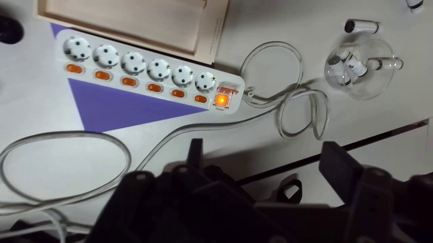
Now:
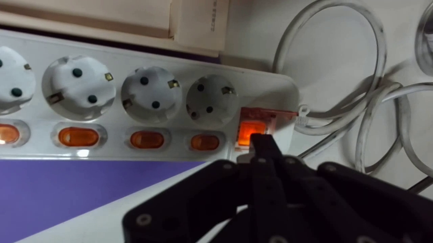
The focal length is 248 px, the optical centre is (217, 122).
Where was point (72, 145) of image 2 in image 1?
[151, 90]
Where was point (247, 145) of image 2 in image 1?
[219, 104]
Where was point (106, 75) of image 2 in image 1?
[167, 66]
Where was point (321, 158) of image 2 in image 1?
[262, 122]
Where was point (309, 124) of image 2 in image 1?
[253, 101]
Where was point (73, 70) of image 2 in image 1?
[155, 63]
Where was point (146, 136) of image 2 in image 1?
[178, 92]
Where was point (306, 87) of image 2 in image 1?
[257, 84]
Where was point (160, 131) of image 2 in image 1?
[183, 91]
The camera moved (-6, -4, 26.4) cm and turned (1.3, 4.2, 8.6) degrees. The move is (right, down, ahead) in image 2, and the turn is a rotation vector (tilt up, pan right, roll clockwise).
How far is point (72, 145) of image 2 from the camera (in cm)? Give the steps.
In image 1: (151, 90)
Lens distortion: small
With the camera's turn undone = (151, 90) rotated by (-1.3, -4.2, -8.6) degrees = (128, 107)
Shift in x = 128 - 72 = 56 px
Pixels from centre = 128 - 217 = -89 px
Depth = (focal length · move right - pixels from centre · move ahead) / shift = (248 · (-6) - (-89) · 26.4) / 56 = (-1488 - (-2349.6)) / 56 = 861.6 / 56 = 15.4 cm
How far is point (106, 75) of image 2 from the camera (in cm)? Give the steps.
In image 1: (167, 66)
Lens distortion: small
With the camera's turn undone = (167, 66) rotated by (-1.3, -4.2, -8.6) degrees = (141, 80)
Shift in x = 141 - 106 = 35 px
Pixels from centre = 141 - 217 = -76 px
Depth = (focal length · move right - pixels from centre · move ahead) / shift = (248 · (-6) - (-76) · 26.4) / 35 = (-1488 - (-2006.4)) / 35 = 518.4 / 35 = 14.8 cm
